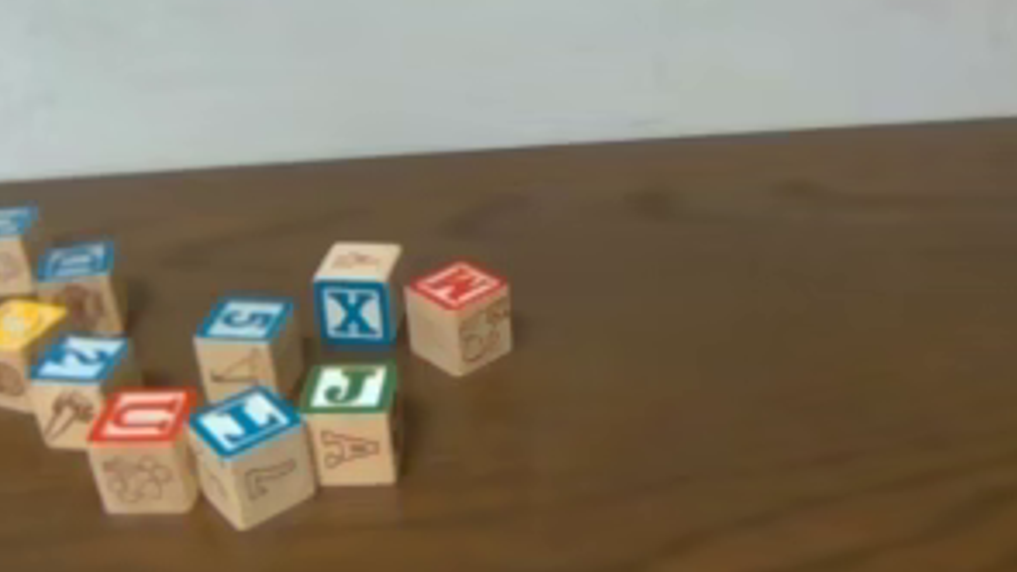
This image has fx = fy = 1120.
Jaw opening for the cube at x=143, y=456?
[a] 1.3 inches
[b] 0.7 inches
[a] 1.3 inches
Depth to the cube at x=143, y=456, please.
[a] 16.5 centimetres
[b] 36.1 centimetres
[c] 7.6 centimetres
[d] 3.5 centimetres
[b] 36.1 centimetres
